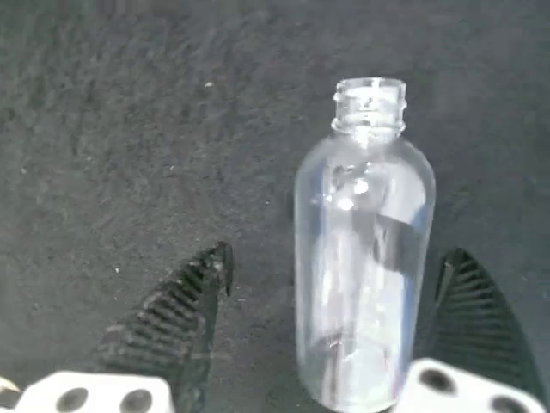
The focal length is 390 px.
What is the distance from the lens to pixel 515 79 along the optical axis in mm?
127

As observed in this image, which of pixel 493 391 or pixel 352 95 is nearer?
pixel 493 391

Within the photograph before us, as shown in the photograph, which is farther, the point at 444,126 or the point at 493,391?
the point at 444,126

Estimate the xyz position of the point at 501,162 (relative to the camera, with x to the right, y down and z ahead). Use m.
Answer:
(0.082, -0.014, 0.139)

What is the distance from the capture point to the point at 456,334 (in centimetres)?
8.9

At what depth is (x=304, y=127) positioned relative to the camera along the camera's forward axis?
5.23 inches

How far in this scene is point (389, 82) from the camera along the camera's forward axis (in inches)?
4.97

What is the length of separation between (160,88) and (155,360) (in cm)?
8.4

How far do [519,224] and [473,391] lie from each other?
0.326 ft

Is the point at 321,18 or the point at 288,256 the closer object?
the point at 321,18

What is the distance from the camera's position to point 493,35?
0.400 feet

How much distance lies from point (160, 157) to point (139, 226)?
3.0cm

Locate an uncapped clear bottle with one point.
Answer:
[363,249]

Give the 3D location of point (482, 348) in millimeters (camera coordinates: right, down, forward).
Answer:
(46, 32, 84)

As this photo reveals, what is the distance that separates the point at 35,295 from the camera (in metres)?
0.16

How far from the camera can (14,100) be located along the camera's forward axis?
128mm

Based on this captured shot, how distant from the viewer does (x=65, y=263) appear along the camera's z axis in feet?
0.51

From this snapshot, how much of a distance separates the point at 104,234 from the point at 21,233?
31 mm
